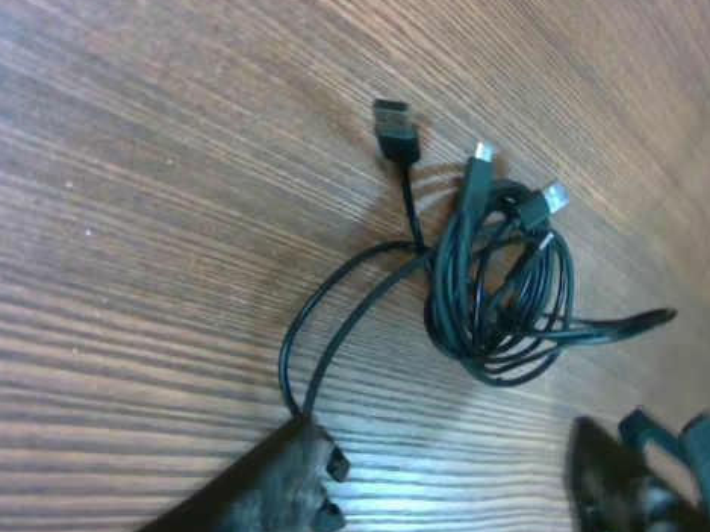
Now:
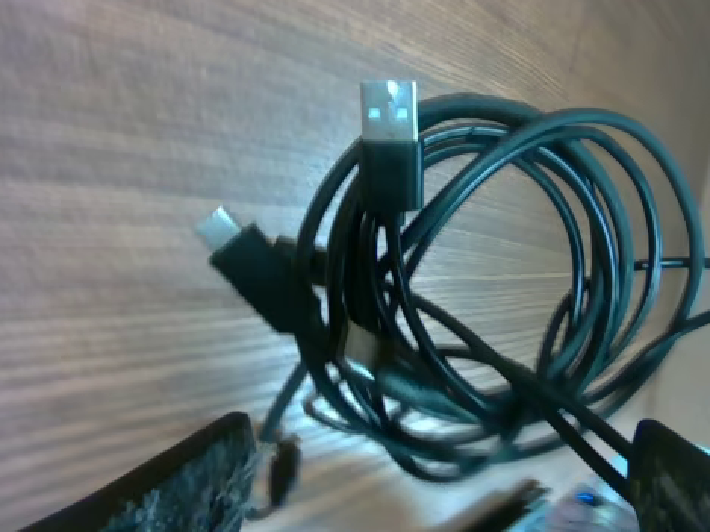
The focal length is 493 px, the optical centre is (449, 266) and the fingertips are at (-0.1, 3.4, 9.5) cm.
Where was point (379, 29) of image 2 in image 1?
[580, 174]
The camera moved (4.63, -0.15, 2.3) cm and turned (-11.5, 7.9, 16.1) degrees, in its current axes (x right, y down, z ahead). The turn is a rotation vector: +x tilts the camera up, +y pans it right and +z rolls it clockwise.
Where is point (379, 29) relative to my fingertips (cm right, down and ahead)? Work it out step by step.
In image 1: (580, 174)
Lens distortion: small
Corrected for the turn = (580, 174) rotated by (11.5, -7.9, -16.1) degrees = (470, 45)
Parallax in x = 470 − 379 = 91 px
Pixels from centre = 470 − 449 = 21 px
Depth = (focal length × move right − pixels from centre × move ahead) ÷ parallax = (493 × 4.63 − 21 × 2.3) ÷ 91 = (2282.59 − 48.3) ÷ 91 = 2234.29 ÷ 91 = 24.6 cm
Right of the camera = (x − centre x) × depth ÷ focal length = (379 − 449) × 24.6 ÷ 493 = -3.5 cm
Down from the camera = (y − centre y) × depth ÷ focal length = (29 − 266) × 24.6 ÷ 493 = -11.8 cm
From the fingertips = (right, down, depth) − fingertips = (-3.5, -11.8, 24.6) − (-0.1, 3.4, 9.5) = (-3.4, -15.2, 15.1) cm
Would closing now pinch that exact spot? no
